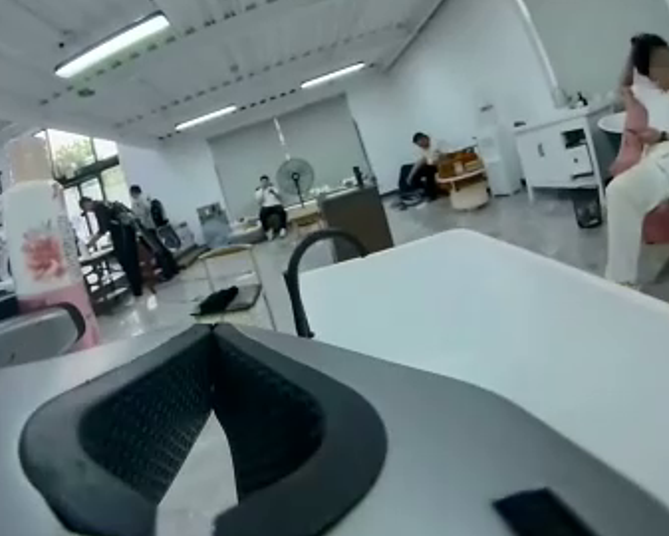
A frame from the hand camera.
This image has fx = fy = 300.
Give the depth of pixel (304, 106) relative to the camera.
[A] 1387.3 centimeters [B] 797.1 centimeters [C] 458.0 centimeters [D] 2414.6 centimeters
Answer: [C] 458.0 centimeters
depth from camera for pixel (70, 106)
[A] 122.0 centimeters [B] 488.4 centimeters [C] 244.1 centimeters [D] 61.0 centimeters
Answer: [C] 244.1 centimeters
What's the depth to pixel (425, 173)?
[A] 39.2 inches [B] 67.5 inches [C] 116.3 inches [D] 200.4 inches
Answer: [D] 200.4 inches
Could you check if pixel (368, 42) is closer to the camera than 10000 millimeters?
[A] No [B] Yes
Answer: [B] Yes
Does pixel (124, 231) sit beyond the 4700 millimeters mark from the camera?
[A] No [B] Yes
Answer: [A] No
